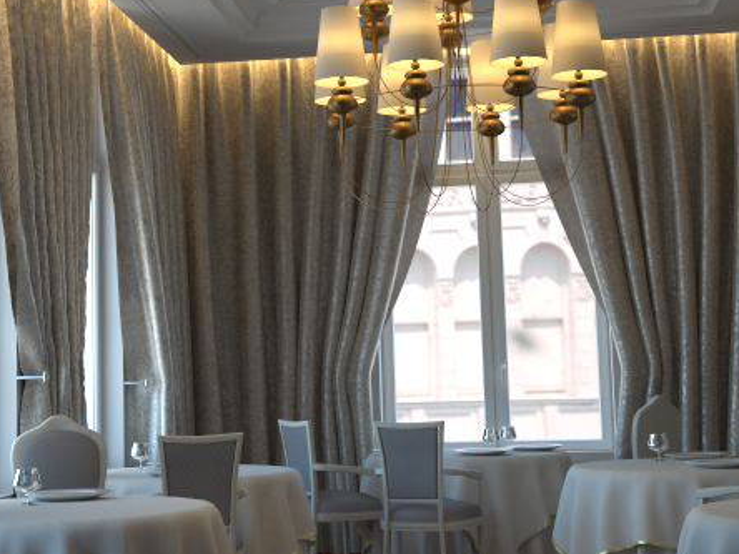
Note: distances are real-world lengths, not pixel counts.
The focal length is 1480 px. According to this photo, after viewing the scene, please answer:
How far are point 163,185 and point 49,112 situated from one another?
2.72 m

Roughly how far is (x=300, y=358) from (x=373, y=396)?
0.72 metres

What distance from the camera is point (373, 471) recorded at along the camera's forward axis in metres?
10.5

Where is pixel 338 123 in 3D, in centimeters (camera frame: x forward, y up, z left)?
(731, 76, 15)

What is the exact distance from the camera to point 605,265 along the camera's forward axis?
11739 millimetres

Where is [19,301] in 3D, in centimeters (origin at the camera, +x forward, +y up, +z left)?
(842, -15, 202)

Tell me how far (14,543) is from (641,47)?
7.63 meters

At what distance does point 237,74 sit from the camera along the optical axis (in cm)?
1234

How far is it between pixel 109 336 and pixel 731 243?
4.98m

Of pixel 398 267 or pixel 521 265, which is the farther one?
pixel 521 265

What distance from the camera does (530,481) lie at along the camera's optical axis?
33.9ft

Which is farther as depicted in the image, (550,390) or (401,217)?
(550,390)

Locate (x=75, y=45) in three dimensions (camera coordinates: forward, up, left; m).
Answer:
(9.52, 1.52, 1.92)

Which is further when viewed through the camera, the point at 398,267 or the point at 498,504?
the point at 398,267

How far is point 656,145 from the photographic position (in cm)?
1203

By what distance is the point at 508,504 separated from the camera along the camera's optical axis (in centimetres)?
1021

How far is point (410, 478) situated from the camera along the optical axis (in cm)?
962

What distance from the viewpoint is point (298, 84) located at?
40.7 feet

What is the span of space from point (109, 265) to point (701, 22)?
4931 mm

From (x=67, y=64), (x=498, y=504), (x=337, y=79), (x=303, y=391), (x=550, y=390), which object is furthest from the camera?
(x=550, y=390)

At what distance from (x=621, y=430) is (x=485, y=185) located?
7.64ft

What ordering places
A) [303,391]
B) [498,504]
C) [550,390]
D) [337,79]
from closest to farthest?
[337,79], [498,504], [303,391], [550,390]

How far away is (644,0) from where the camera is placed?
11.2 metres
